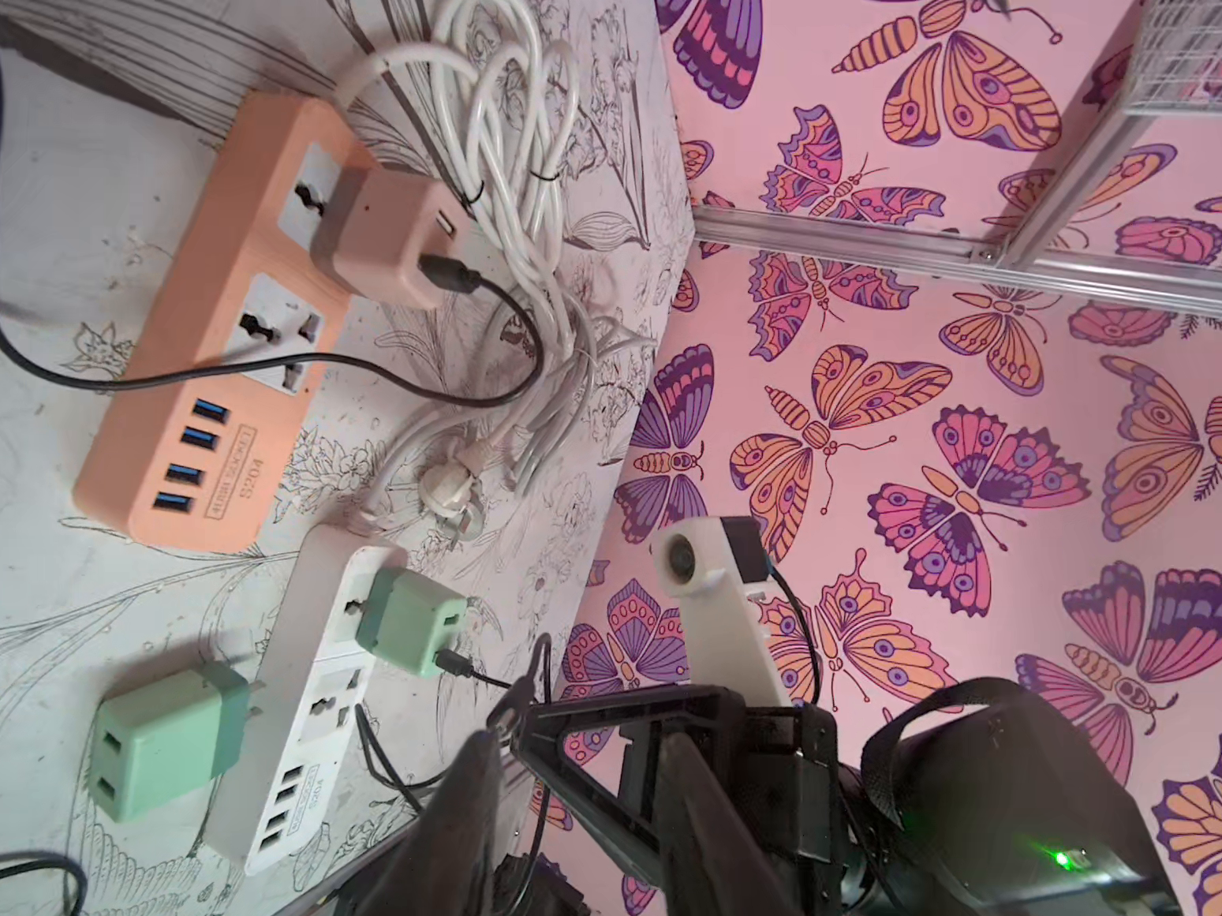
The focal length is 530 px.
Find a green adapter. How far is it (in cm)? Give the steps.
Pixel: (170, 727)
Edges: (144, 687), (193, 789)
Size in pixels = sqrt((193 - 144)**2 + (789 - 687)**2) = 113 px
Real size ~ 4.5 cm
Depth = focal length * real size / size in pixels = 530 * 4.5 / 113 = 21.1 cm
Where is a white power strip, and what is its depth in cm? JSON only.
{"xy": [274, 790], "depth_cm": 25.7}
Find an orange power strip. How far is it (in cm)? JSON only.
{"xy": [191, 451], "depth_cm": 18.1}
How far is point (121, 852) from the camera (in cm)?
22.5
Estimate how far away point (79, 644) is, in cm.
19.1
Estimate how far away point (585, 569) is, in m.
0.710
